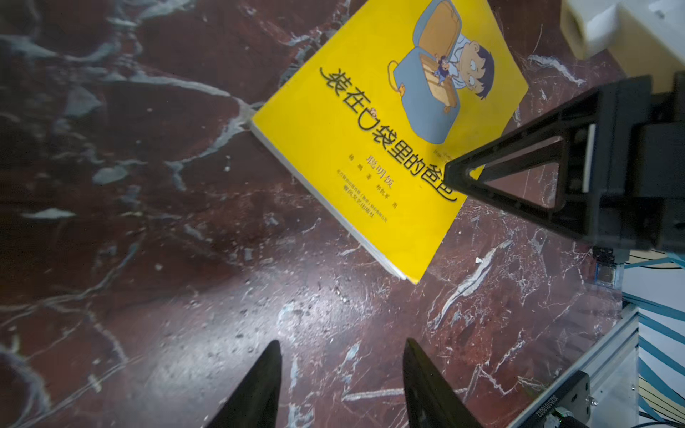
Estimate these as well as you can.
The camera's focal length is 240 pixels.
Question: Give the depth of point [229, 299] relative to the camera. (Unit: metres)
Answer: Approximately 0.143 m.

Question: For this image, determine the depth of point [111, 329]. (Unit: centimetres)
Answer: Approximately 12.0 cm.

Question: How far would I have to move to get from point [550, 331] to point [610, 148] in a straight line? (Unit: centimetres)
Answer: Approximately 31.0 cm.

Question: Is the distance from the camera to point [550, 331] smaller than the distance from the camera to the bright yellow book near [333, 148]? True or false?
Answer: False.

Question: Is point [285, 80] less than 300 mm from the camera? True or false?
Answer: True.

